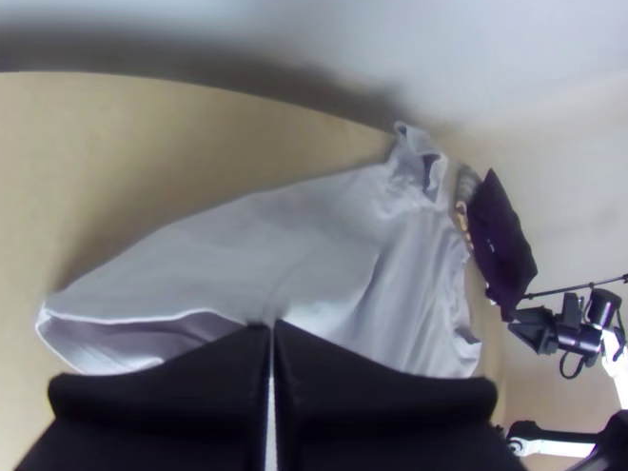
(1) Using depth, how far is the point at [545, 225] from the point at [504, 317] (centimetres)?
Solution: 62 cm
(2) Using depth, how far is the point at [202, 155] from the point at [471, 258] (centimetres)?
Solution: 61 cm
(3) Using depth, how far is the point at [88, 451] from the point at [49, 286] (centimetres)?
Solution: 19 cm
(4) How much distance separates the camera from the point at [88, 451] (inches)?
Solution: 1 in
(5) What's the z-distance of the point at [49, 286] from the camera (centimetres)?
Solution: 16 cm
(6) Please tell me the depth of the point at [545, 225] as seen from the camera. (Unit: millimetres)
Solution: 1045 mm
